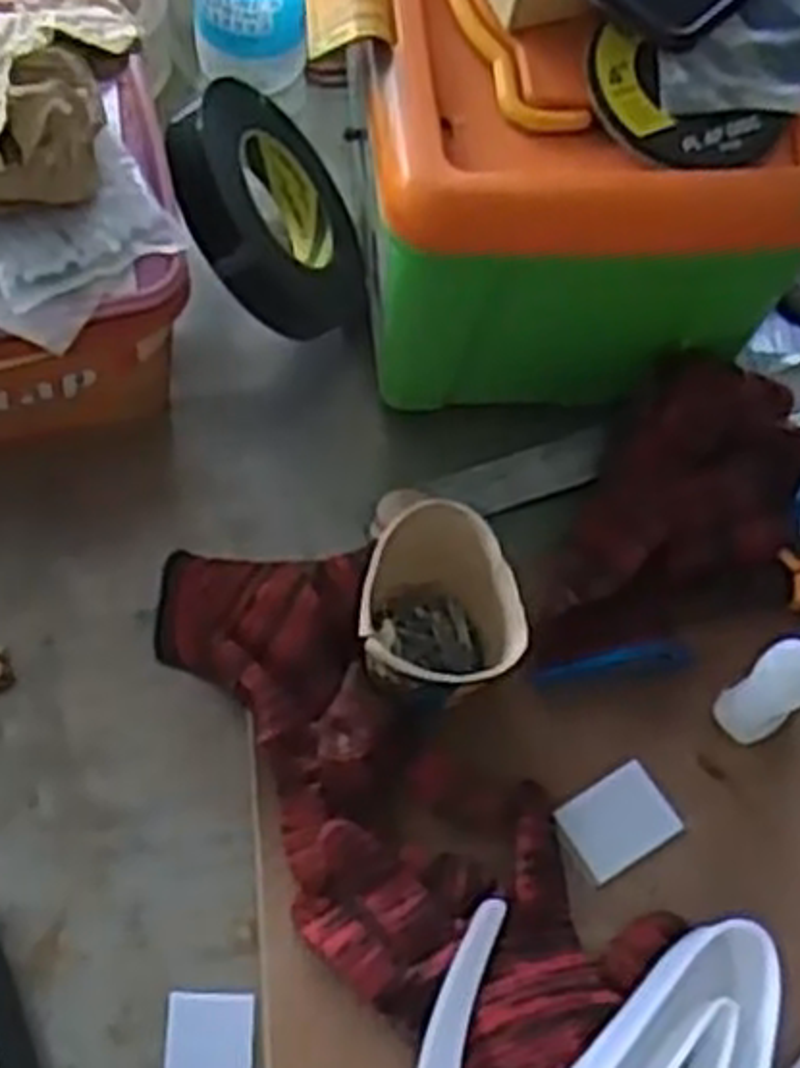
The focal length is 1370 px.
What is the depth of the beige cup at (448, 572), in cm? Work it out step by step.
Endpoints: (444, 498), (446, 694)
Physical span: about 9.0 cm
Span in pixels = sqrt((446 - 444)^2 + (694 - 498)^2) = 196 px
Depth = focal length * physical span / span in pixels = 1370 * 9.0 / 196 = 62.9 cm
